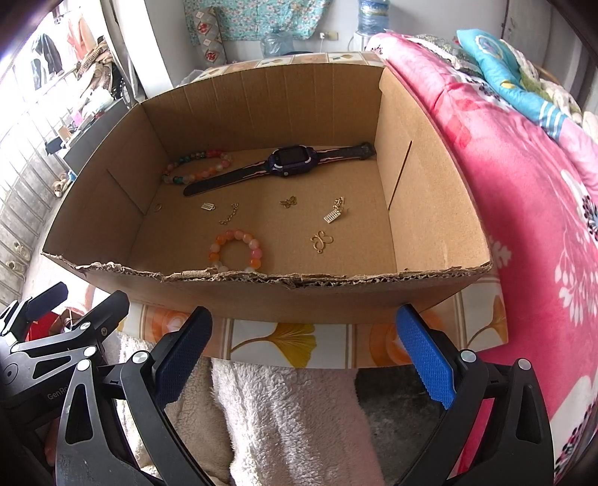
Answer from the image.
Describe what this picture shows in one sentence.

An open cardboard box holding a watch, beaded bracelets and small gold-coloured trinkets sits on a patterned surface beside a bright pink floral blanket, with dark gripper jaws in the foreground.

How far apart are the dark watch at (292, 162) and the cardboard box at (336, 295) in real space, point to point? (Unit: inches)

7 inches.

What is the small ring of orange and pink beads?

A beaded bracelet

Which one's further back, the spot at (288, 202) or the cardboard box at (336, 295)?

The spot at (288, 202).

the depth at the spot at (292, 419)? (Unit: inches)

6 inches.

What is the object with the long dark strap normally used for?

It is worn on the wrist to tell the time.

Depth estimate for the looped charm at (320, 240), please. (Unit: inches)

8 inches.

